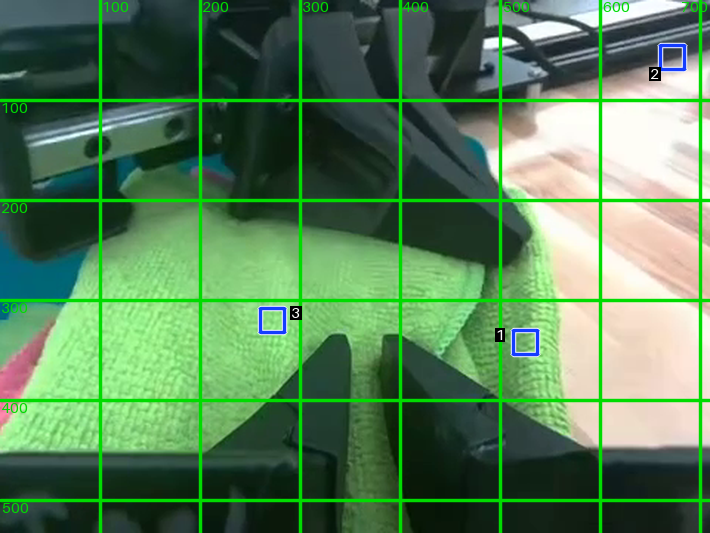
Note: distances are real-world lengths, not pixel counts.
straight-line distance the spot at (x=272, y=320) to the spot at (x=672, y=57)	48 cm
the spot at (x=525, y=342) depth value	11 cm
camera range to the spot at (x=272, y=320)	11 cm
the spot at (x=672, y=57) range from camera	43 cm
